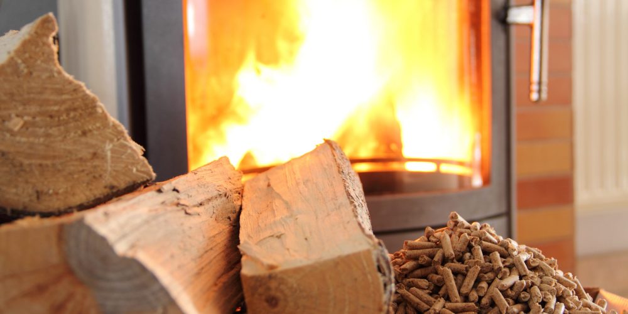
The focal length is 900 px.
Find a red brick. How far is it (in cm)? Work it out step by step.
Pixel: (544, 192)
Endpoints: (517, 195), (573, 189)
Size in pixels = √((573 − 517)² + (195 − 189)²) = 56 px
True size ≈ 10.5 cm
Distance = focal length × true size / size in pixels = 900 × 10.5 / 56 = 168.8 cm
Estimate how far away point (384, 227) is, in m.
1.336
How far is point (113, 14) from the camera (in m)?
1.247
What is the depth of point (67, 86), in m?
0.983
